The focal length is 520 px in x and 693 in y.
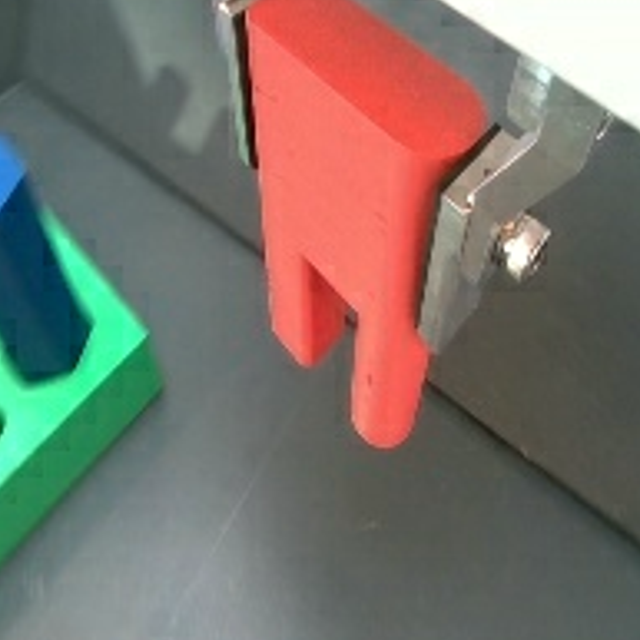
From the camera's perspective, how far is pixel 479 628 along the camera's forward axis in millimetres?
304

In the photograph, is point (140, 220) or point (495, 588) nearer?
point (495, 588)

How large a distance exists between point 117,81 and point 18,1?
133mm

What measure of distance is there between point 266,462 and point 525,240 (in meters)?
0.266

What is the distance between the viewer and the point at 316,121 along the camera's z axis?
12.2 centimetres

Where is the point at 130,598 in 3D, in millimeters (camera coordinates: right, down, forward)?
(-112, 124, 305)

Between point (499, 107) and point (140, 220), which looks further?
point (140, 220)

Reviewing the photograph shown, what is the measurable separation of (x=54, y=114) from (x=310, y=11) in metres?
0.455

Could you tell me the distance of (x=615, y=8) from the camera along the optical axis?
6.4 cm

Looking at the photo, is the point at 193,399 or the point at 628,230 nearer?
the point at 628,230

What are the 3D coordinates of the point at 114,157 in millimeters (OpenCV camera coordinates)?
(-186, -111, 469)

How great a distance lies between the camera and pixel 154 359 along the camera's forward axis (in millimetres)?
344

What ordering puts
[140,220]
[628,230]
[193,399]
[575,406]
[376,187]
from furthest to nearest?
[140,220]
[193,399]
[575,406]
[628,230]
[376,187]

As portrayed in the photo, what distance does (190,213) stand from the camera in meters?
0.443

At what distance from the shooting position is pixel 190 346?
15.13 inches

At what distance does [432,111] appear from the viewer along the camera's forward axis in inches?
4.28

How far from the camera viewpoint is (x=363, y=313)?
0.145m

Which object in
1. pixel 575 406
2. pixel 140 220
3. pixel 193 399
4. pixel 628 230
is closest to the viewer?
pixel 628 230

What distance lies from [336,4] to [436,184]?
0.046 metres

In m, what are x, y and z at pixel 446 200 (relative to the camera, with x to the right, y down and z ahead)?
(0.025, -0.018, 0.104)

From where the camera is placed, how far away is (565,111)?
0.294 feet

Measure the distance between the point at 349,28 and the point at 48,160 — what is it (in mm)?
429

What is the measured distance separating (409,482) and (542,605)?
0.314 feet
